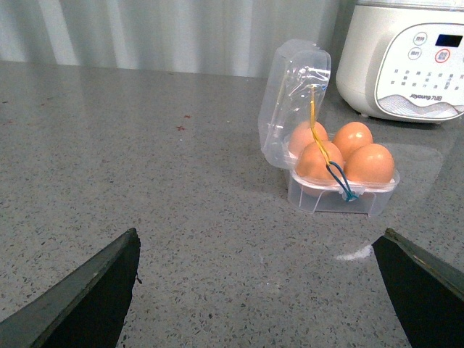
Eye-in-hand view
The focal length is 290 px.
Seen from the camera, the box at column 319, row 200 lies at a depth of 26.2cm.
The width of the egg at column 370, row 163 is 4.0cm.
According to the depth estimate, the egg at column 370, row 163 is 24.9cm from the camera.
